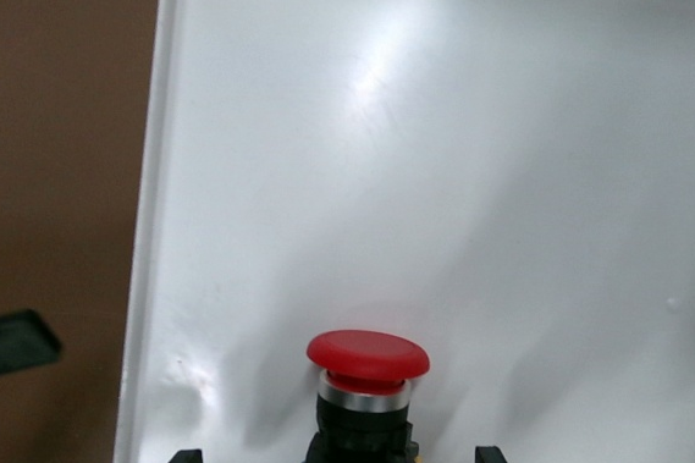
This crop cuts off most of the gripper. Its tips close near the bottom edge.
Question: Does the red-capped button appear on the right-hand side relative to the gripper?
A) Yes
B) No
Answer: A)

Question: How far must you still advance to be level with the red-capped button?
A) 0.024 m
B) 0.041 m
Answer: B)

